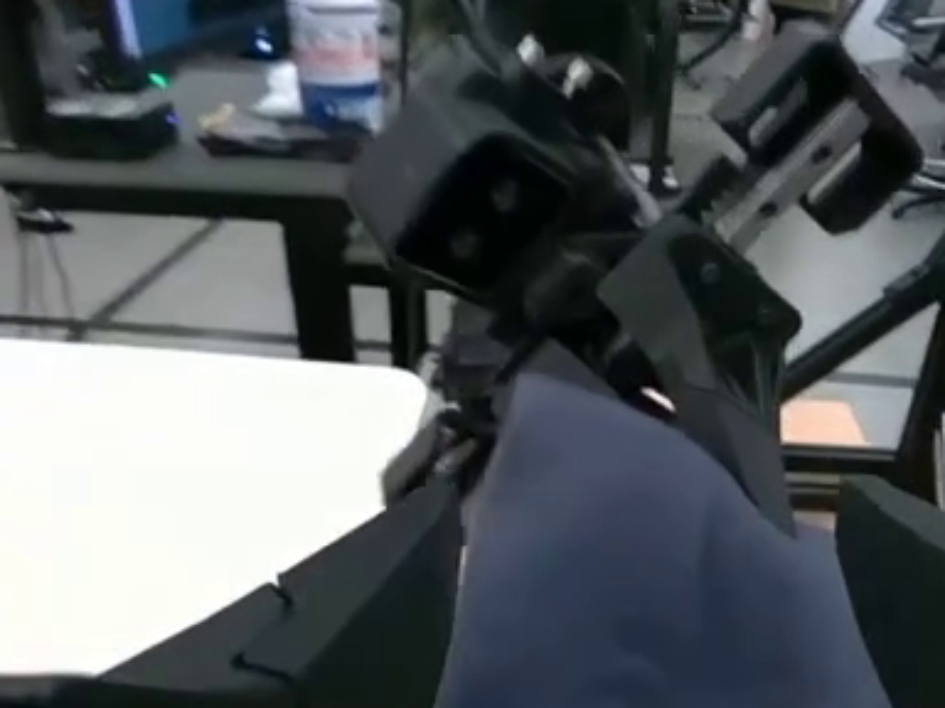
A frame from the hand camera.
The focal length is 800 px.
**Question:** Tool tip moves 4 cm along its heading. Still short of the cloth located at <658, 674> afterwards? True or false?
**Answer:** false

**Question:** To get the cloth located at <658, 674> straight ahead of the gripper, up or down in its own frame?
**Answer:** down

